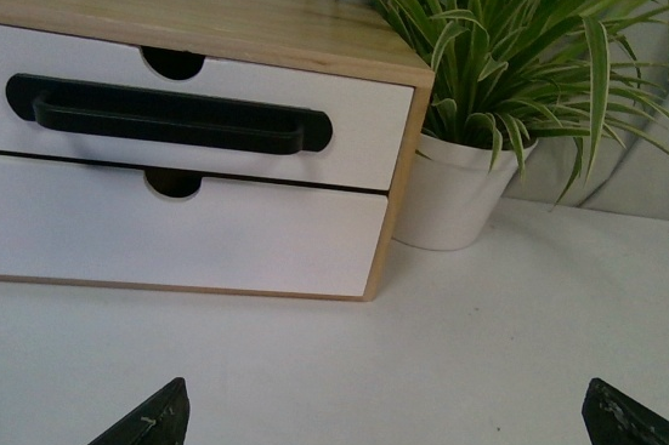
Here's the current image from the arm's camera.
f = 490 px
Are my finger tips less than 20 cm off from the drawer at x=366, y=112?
No
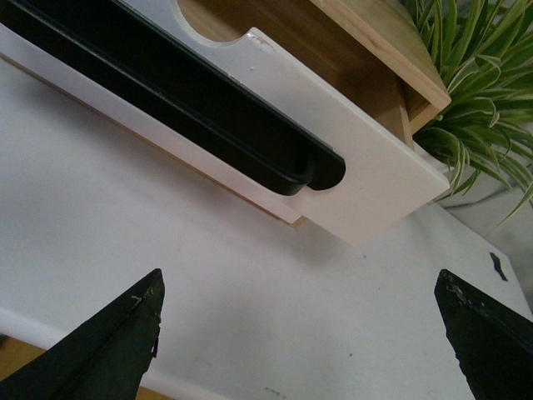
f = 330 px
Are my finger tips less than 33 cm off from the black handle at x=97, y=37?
Yes
